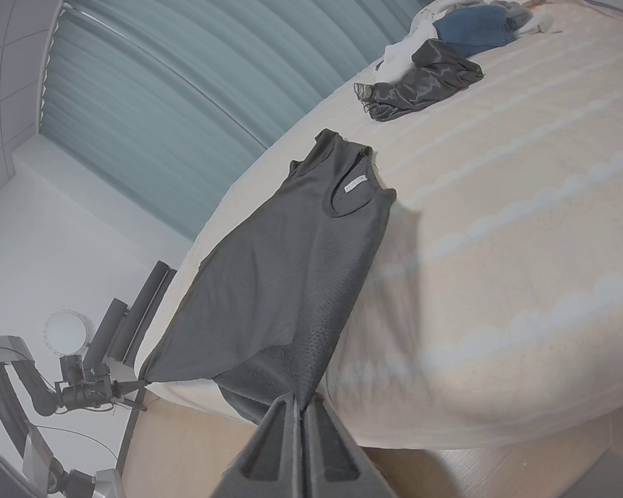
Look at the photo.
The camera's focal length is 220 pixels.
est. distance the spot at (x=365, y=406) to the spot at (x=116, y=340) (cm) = 248.0
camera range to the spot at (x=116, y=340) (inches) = 60.4
